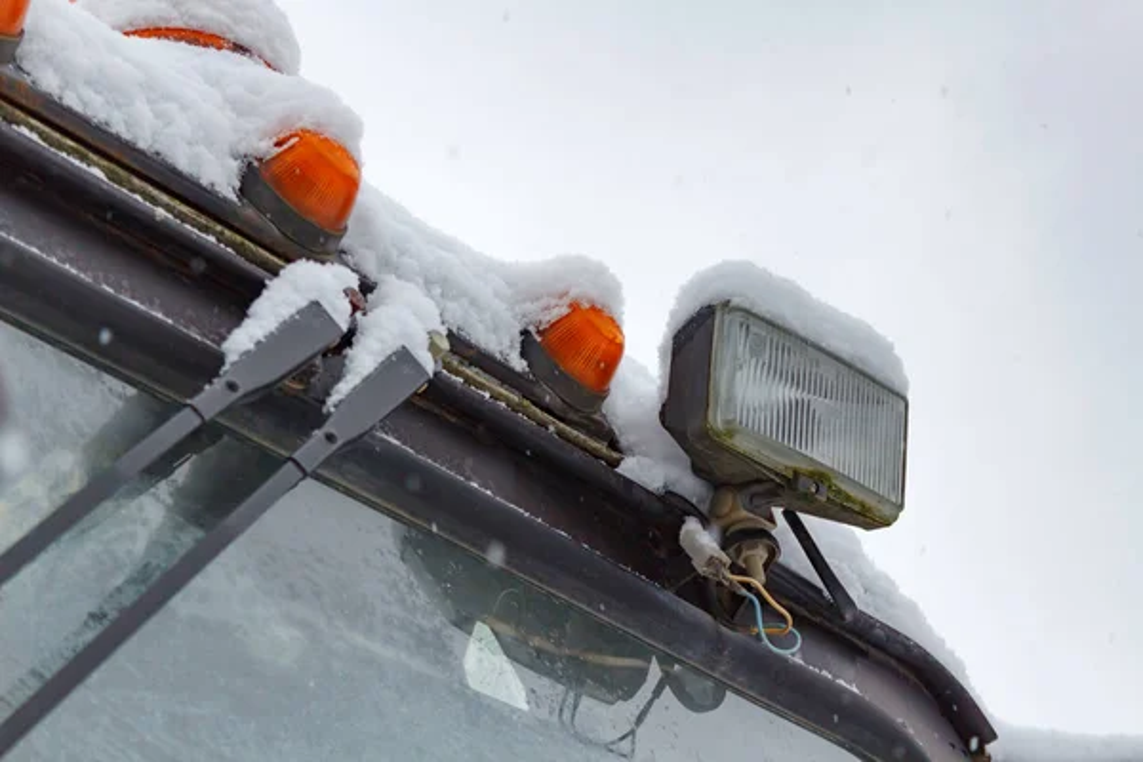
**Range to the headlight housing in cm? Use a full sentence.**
In camera coordinates, the headlight housing has a depth of 140 centimeters.

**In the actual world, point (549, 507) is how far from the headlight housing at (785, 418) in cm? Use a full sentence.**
From point (549, 507) to the headlight housing at (785, 418) it is 19 centimeters.

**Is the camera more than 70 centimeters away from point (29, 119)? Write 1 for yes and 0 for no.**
1

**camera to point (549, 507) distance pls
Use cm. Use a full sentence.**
From where the picture was taken, point (549, 507) is about 134 centimeters away.

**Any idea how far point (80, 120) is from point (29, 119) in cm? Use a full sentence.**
The vector from point (80, 120) to point (29, 119) has a length of 3 centimeters.

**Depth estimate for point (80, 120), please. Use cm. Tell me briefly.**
Point (80, 120) lies at roughly 124 centimeters from the camera.

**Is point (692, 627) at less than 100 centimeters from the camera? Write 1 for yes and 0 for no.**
0

